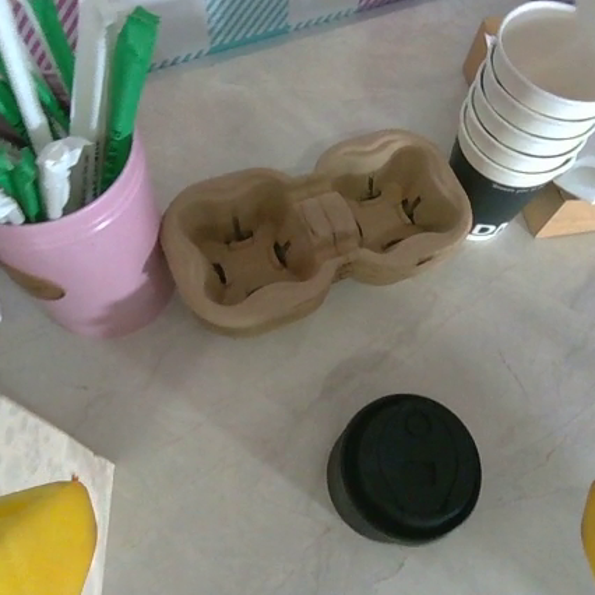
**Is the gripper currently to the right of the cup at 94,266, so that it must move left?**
Yes

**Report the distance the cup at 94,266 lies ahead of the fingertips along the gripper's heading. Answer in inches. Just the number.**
9.1

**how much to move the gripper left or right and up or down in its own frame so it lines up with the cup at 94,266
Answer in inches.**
5.5 to the left, 1.9 down

